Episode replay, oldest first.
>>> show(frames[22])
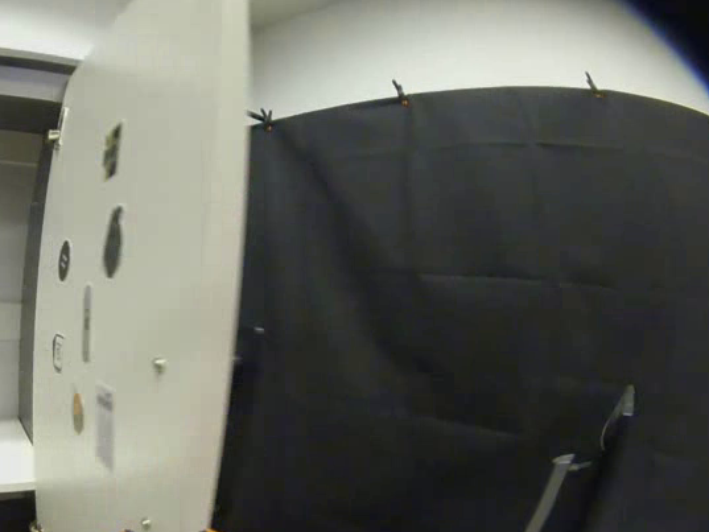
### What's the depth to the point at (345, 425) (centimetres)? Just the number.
108.6

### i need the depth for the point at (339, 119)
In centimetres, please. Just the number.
130.7

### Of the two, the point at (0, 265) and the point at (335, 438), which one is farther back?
point at (335, 438)

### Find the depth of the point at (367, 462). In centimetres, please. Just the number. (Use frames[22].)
103.6

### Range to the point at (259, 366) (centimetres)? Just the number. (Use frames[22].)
122.1

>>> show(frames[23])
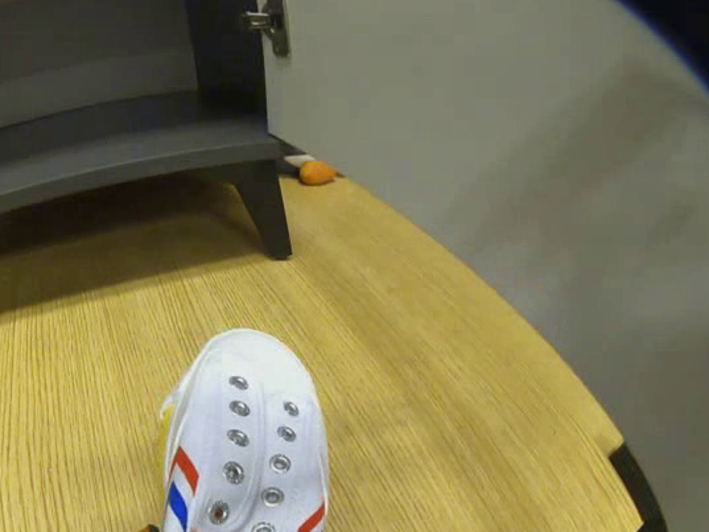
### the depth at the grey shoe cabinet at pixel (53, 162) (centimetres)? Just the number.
23.2

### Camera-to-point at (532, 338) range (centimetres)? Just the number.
31.3

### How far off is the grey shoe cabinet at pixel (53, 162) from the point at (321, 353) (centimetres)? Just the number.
22.6

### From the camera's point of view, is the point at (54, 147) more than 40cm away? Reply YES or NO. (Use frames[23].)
NO

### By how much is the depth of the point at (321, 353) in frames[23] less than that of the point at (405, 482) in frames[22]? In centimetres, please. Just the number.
72.4

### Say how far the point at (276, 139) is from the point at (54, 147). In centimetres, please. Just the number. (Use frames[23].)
16.7

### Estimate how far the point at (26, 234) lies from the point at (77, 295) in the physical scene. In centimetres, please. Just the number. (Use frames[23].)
14.3

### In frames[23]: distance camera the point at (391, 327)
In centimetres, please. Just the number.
29.0

